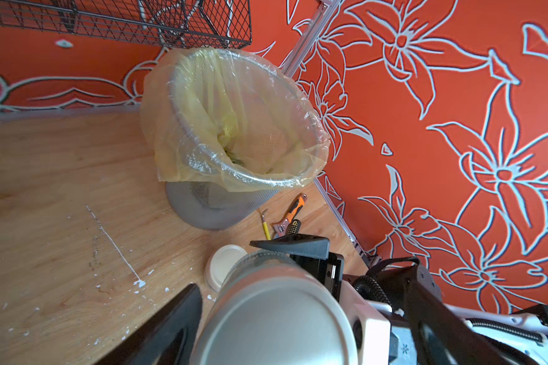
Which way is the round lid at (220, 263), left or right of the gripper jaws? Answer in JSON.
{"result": "left"}
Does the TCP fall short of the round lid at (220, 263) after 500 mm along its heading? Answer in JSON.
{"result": false}
